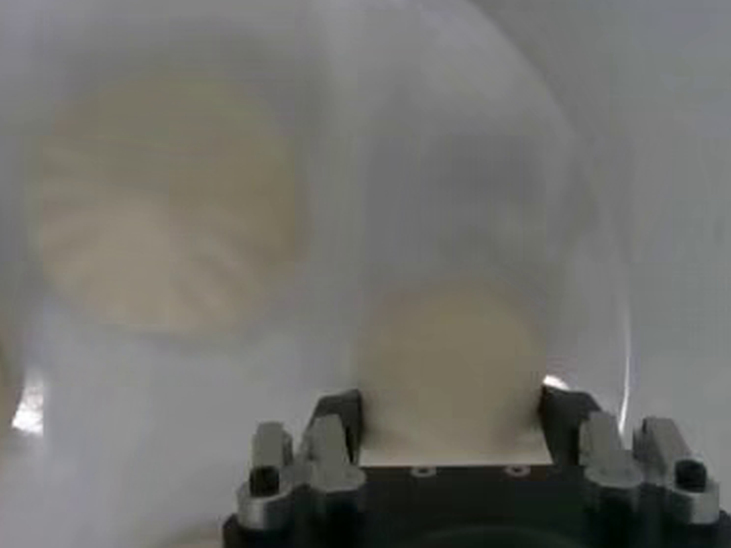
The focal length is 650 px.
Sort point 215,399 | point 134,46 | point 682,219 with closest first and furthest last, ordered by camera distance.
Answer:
point 134,46 → point 215,399 → point 682,219

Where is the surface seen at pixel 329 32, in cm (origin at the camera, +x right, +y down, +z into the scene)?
(-1.2, -8.4, 22.5)

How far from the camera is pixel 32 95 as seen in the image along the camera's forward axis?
0.693ft

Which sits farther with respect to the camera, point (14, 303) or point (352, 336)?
point (352, 336)

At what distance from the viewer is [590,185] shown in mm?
261

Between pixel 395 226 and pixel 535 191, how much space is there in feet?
0.19

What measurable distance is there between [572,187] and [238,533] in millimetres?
179

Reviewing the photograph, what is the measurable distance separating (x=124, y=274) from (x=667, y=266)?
0.22 m

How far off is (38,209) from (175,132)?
0.05 meters

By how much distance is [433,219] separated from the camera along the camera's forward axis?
246mm

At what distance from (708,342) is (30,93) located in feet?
0.96

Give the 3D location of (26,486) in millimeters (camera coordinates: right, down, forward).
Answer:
(-112, 70, 229)

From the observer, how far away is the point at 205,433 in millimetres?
240

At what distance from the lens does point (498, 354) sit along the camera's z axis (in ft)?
0.74

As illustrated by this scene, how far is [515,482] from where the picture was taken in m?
0.16

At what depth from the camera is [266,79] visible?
0.23 meters

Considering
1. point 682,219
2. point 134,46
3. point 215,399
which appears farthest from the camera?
point 682,219

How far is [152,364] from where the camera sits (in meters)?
0.23

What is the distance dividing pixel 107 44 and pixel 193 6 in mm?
30

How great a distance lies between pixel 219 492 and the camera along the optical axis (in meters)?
0.26

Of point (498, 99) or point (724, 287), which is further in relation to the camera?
point (724, 287)

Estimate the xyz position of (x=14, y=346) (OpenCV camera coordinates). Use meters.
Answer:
(-0.113, 0.023, 0.223)

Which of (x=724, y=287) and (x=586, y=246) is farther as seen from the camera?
(x=724, y=287)
